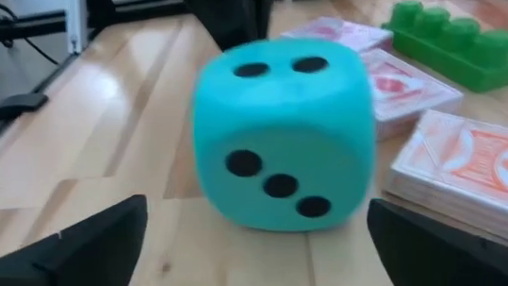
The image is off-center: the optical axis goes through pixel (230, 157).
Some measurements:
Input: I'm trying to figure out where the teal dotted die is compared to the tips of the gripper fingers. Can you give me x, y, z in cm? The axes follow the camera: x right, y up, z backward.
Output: (0.9, 3.3, -0.6)
